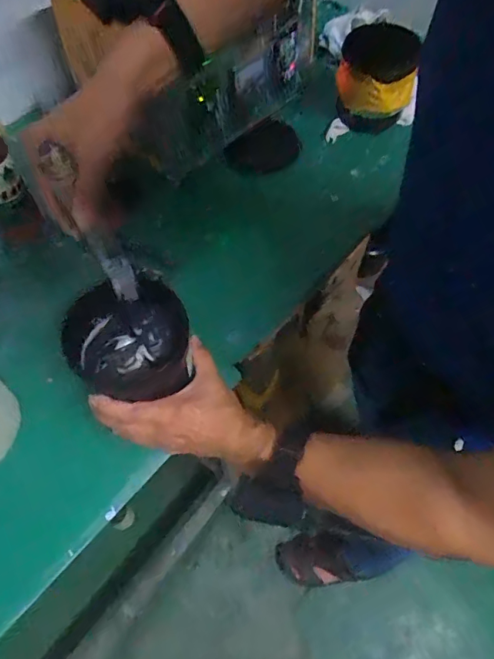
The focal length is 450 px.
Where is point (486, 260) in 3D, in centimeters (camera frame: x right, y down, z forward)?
(30.1, -8.6, 57.0)

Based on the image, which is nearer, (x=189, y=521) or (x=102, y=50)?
(x=102, y=50)

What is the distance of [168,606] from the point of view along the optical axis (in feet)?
3.649

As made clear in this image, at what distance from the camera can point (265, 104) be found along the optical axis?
0.757 meters

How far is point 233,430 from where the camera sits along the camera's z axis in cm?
45.5

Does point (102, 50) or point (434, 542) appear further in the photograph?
point (102, 50)

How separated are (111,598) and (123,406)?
2.481 ft

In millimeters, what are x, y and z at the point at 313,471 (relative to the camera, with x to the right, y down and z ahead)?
(59, 125, 399)

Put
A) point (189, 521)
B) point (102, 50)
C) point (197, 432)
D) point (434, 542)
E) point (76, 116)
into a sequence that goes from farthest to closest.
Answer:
1. point (189, 521)
2. point (102, 50)
3. point (197, 432)
4. point (76, 116)
5. point (434, 542)

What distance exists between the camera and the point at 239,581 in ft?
3.720

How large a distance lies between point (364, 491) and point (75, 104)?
396mm

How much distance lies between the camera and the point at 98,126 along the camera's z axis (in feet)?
1.219

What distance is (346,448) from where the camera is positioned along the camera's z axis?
0.395 meters

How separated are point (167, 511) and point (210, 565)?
9.18 inches

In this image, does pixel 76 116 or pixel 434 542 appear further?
pixel 76 116

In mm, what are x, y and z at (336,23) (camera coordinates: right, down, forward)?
(181, -616, 912)

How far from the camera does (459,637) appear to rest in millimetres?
1019

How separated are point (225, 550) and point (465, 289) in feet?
3.098

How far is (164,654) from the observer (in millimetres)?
1061

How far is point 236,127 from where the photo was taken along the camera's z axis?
745mm

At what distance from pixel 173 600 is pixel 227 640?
0.515ft

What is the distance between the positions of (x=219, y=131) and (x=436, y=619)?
1.139 metres

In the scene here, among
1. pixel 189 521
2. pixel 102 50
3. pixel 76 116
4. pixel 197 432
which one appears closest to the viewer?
pixel 76 116
